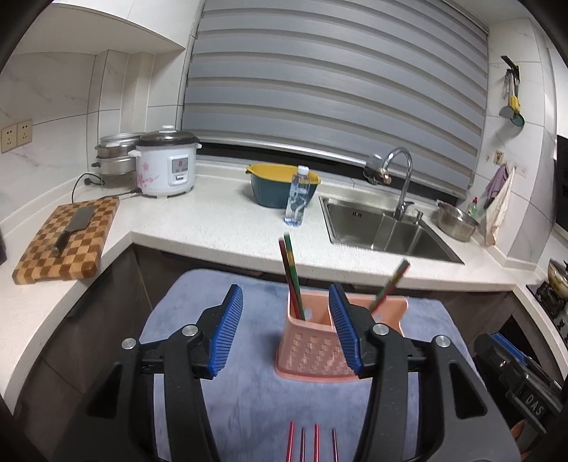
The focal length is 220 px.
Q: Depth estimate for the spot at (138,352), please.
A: 6.0 cm or so.
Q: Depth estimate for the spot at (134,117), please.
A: 77.6 cm or so.
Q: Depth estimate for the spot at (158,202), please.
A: 67.1 cm or so.
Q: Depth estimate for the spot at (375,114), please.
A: 86.3 cm or so.
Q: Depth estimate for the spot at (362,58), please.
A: 73.3 cm or so.
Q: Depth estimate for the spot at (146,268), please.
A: 56.5 cm or so.
